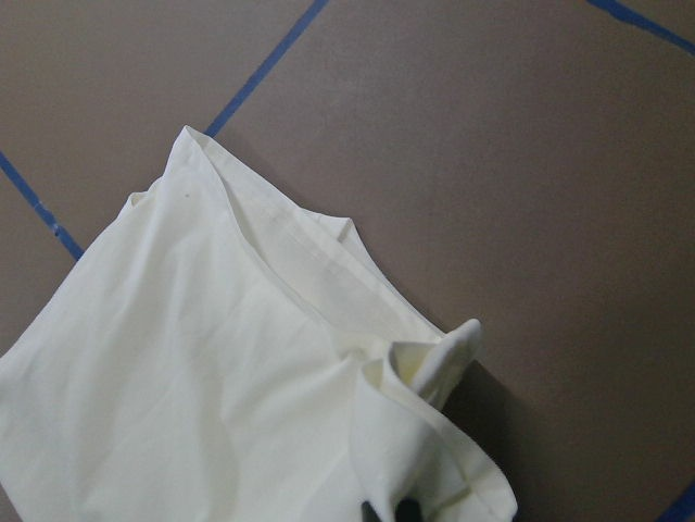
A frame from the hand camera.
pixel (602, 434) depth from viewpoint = 28.6 cm
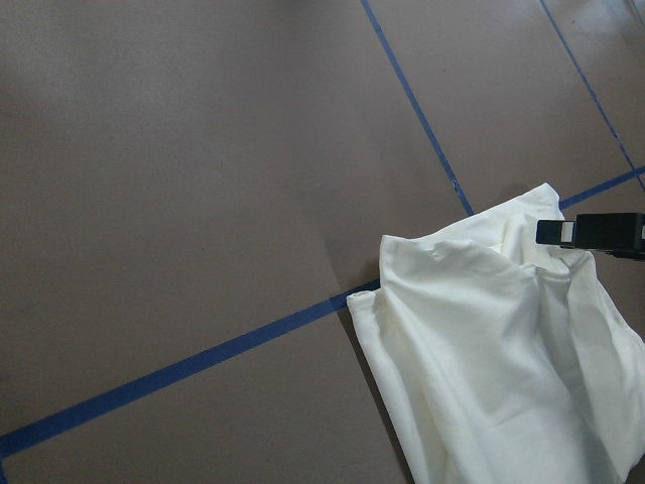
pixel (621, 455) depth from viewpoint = 41.0 cm
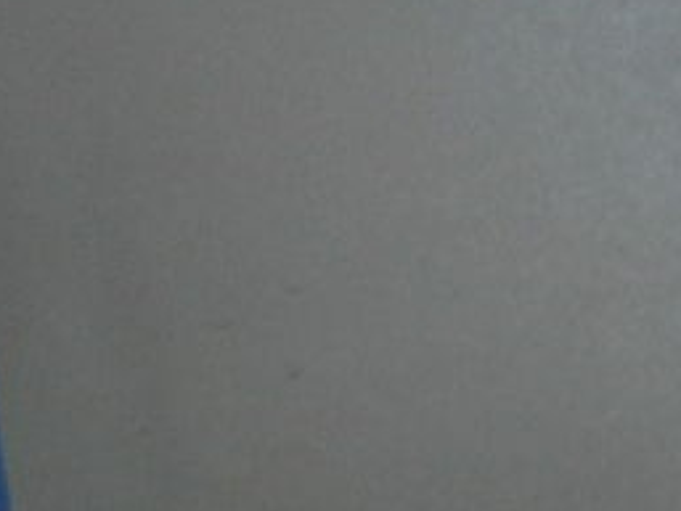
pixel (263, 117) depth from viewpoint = 30.6 cm
